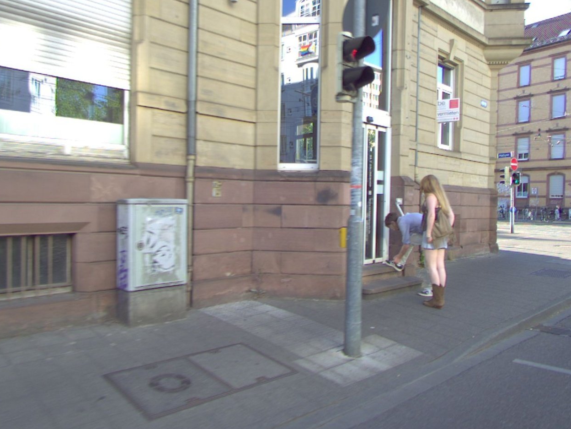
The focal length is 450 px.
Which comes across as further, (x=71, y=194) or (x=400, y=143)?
(x=400, y=143)

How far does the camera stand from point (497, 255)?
40.0ft

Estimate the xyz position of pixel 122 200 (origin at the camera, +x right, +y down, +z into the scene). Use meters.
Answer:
(-1.80, -0.15, 4.83)

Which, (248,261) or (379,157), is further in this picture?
(379,157)

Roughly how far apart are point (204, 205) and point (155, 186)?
708 millimetres

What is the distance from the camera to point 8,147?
4.45 meters

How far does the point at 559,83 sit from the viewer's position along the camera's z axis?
47.0 m

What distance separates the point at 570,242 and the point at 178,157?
15.8 meters

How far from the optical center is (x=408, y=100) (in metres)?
7.85

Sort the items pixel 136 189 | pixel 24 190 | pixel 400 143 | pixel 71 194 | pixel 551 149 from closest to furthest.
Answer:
pixel 24 190 → pixel 71 194 → pixel 136 189 → pixel 400 143 → pixel 551 149

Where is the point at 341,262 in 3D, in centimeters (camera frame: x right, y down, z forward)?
(75, 63, 643)

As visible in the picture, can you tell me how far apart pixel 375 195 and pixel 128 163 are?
449cm

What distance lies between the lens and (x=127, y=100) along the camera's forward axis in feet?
17.6

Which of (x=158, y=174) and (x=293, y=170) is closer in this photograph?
(x=158, y=174)

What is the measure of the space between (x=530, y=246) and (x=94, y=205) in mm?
13885

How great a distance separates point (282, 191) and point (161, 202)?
1.96 metres

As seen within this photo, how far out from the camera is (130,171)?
5158 mm

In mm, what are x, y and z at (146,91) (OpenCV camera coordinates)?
(-1691, -1435, 5322)

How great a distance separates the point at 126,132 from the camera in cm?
541

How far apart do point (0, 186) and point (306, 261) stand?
13.0ft

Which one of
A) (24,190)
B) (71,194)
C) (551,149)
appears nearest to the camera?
(24,190)

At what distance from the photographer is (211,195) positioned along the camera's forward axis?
5.90 meters

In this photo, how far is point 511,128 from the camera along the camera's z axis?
166 ft
